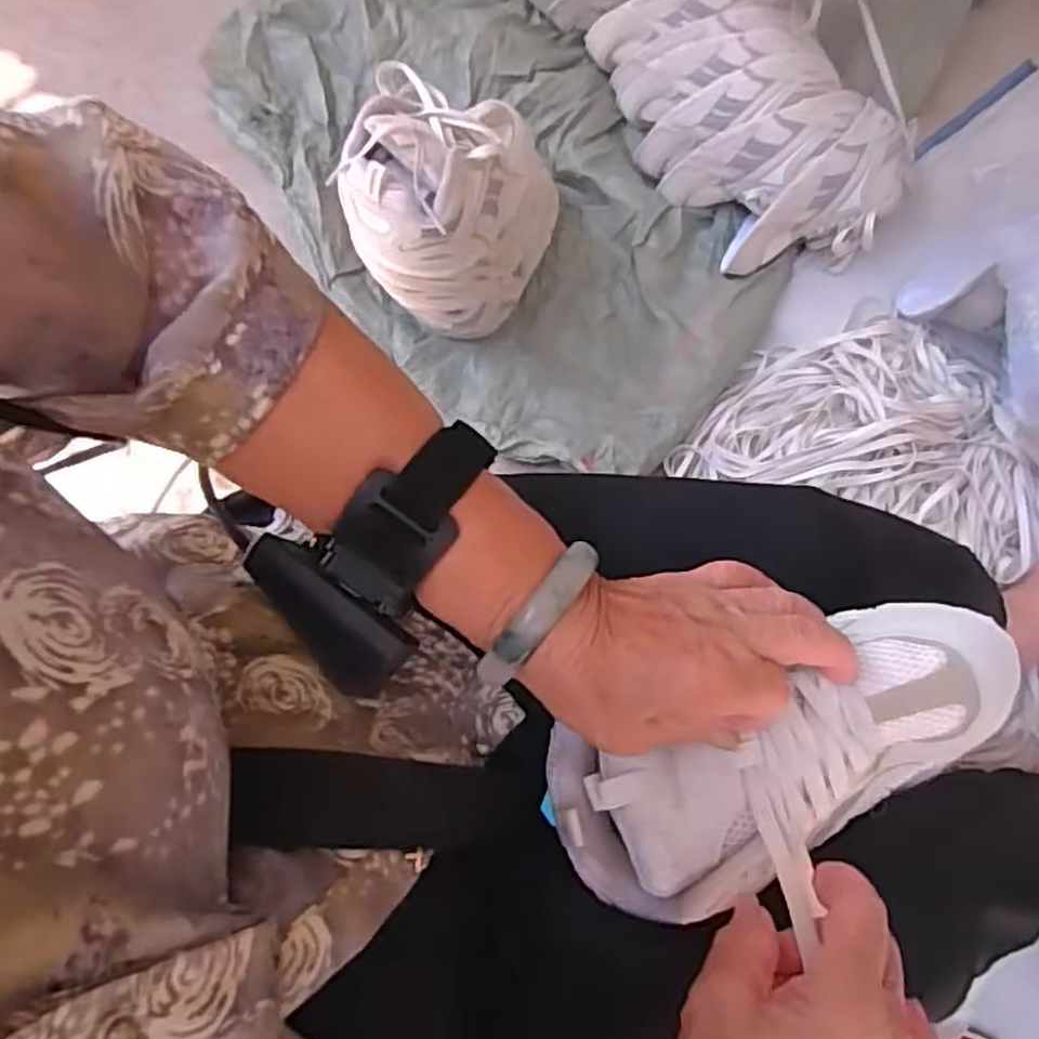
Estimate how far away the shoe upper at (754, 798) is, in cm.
35.9
